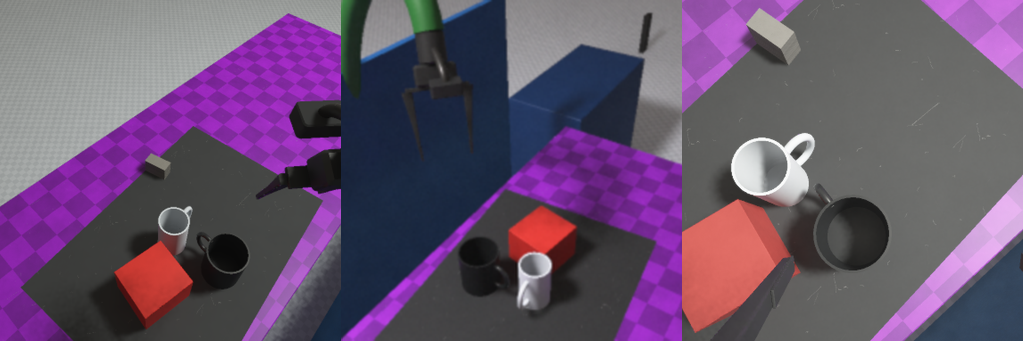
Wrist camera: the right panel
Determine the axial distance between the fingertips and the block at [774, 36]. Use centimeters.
38.6 centimeters

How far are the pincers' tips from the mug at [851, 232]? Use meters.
0.338 meters

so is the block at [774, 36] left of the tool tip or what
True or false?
True

